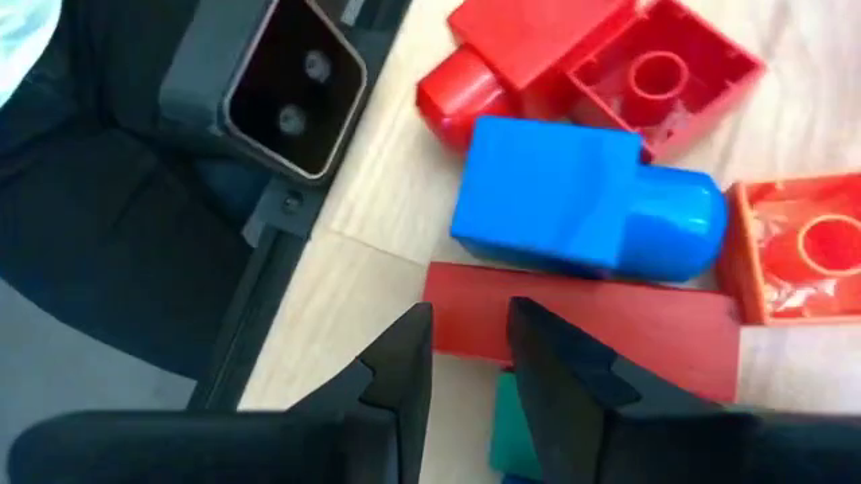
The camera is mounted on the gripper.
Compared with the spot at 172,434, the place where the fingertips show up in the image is higher.
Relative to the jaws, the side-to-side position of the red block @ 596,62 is 31mm right.
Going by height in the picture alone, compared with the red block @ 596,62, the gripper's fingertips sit lower.
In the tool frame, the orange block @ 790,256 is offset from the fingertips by 64mm right, 22mm up and 12mm back.
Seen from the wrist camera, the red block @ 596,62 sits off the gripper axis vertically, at 60mm up.
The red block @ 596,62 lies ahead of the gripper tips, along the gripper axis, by 22mm.
